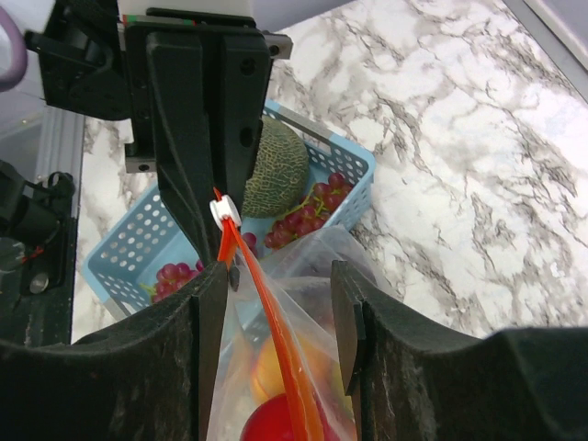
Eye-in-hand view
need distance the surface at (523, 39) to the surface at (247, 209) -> Just about 438 millimeters.
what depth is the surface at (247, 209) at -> The depth is 393 millimeters.
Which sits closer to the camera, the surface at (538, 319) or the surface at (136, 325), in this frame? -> The nearer one is the surface at (136, 325).
